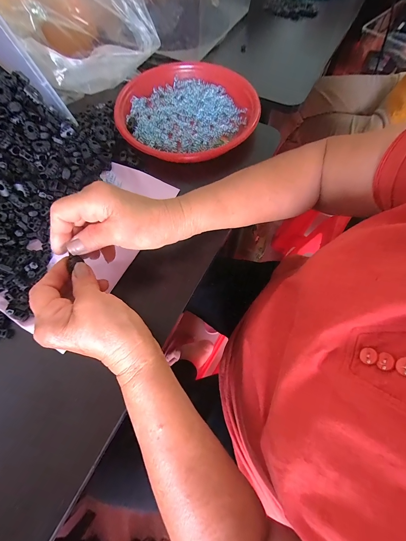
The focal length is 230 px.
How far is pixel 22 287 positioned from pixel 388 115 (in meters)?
0.86

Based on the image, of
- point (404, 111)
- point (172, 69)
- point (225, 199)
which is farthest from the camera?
point (404, 111)

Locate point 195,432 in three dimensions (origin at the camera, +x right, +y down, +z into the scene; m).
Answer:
(-0.007, 0.152, 0.215)

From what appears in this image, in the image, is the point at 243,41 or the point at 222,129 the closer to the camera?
the point at 222,129

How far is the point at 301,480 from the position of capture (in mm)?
171

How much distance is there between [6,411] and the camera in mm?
468

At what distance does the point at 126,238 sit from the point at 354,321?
0.20 m

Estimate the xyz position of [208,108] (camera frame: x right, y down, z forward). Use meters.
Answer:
(0.010, -0.279, 0.396)

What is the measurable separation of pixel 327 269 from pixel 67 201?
255mm

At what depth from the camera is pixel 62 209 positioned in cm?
20.9

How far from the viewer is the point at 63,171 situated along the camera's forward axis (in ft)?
1.08

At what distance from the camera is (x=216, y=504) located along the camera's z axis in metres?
0.19

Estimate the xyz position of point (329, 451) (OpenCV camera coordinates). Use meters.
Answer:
(0.089, 0.127, 0.161)

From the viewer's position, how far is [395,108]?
1.850 feet

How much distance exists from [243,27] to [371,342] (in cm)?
76.1

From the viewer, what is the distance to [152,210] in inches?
8.66

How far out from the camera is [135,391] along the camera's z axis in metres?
0.20

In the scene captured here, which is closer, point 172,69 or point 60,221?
point 60,221

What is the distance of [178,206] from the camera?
0.24m

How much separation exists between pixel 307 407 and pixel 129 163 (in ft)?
1.27

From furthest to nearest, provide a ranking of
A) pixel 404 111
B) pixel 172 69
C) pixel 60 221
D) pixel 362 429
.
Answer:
pixel 404 111
pixel 172 69
pixel 60 221
pixel 362 429

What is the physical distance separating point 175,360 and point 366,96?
1074 millimetres

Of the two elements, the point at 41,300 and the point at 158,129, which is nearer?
the point at 41,300
